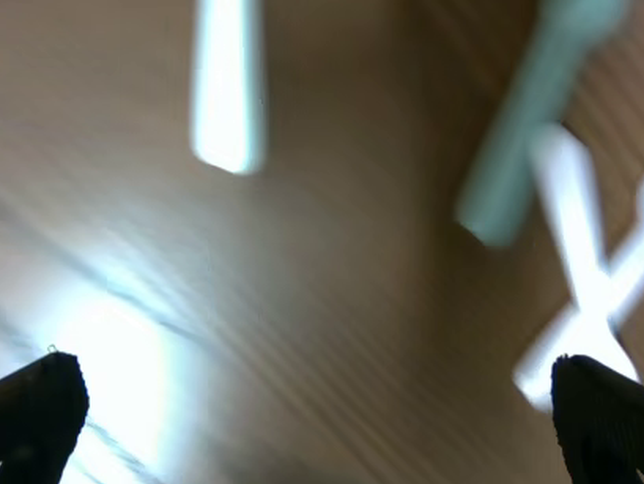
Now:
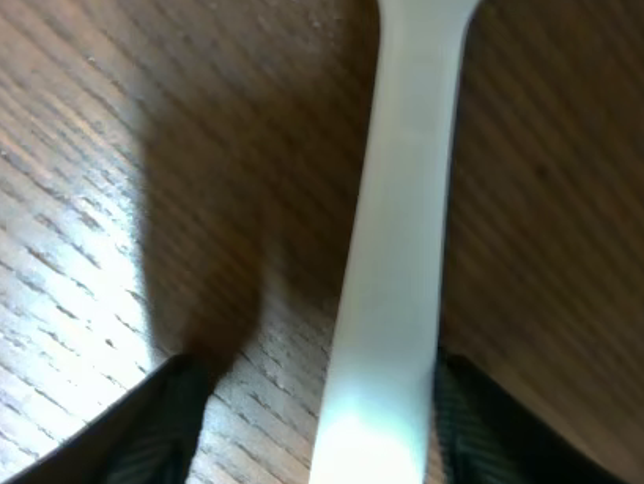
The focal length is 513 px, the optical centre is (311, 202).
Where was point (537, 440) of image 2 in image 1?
on the gripper
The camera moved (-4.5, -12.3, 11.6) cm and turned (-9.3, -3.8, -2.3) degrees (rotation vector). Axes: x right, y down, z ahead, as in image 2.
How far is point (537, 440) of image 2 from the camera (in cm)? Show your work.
In image 1: it moves with the camera, so can't triangulate
Estimated depth ≈ 6.1 cm
